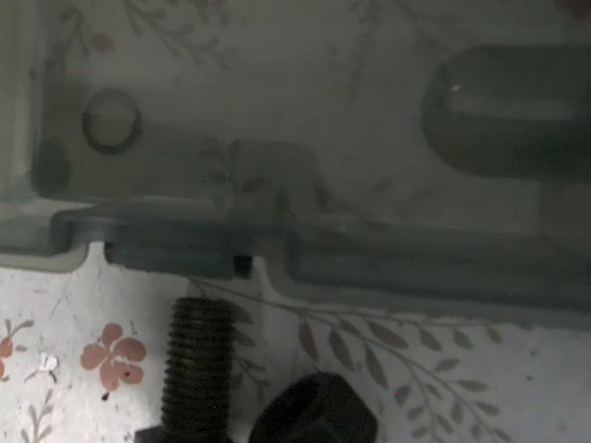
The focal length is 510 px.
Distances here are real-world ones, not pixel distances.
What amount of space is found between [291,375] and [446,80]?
0.236 feet

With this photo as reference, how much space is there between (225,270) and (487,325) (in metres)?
0.07

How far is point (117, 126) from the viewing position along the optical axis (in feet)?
0.40

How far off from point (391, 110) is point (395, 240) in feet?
0.09

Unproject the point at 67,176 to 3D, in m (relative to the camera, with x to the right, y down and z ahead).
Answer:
(-0.059, -0.011, 0.123)

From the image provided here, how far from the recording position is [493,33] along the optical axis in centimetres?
12.7

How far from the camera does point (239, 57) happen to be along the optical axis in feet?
0.41

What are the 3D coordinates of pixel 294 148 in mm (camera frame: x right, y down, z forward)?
(-1, -16, 126)

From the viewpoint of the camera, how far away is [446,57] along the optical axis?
0.13 m

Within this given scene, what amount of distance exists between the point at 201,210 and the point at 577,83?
82 millimetres

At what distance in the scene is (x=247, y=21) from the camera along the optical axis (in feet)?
0.40

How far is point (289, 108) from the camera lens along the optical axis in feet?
0.41

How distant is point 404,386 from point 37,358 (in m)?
0.09

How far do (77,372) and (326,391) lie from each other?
0.06m

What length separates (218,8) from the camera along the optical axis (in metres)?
0.12

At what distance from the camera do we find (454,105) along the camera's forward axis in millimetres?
128

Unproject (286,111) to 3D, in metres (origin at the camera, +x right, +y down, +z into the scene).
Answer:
(-0.003, -0.024, 0.125)

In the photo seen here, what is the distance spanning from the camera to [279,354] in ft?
0.43
